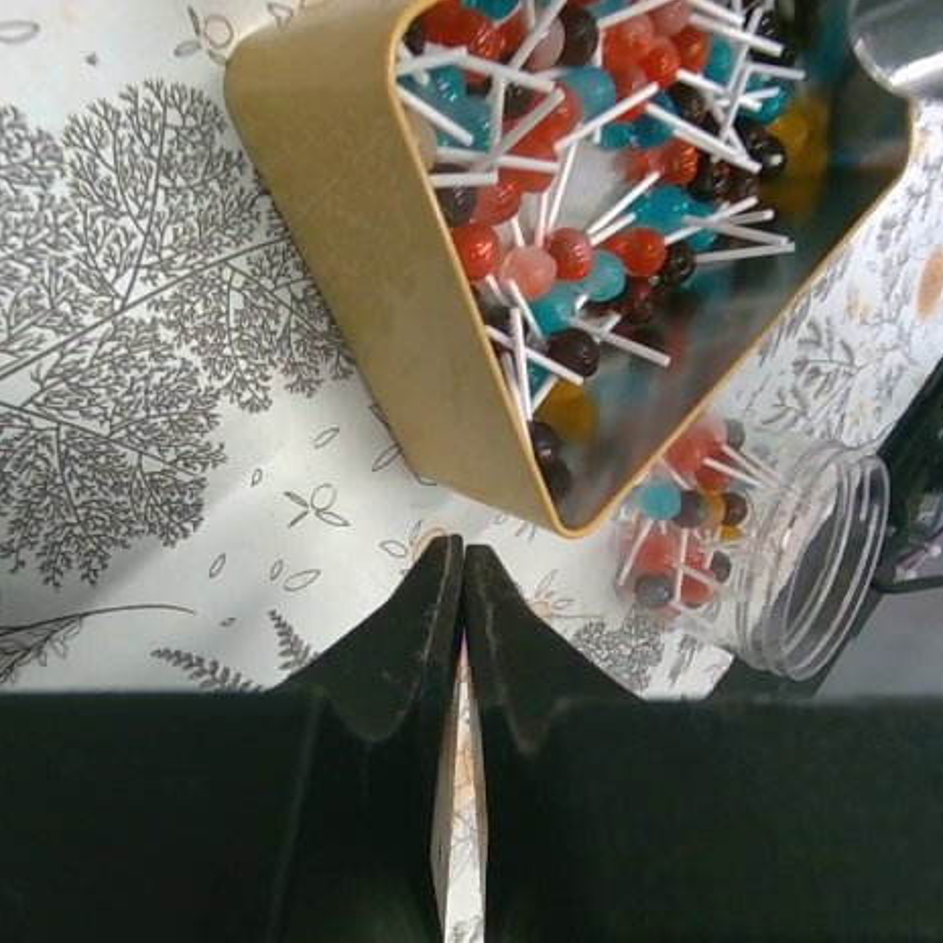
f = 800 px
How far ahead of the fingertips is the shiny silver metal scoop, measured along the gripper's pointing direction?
125 mm
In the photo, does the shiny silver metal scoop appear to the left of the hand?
no
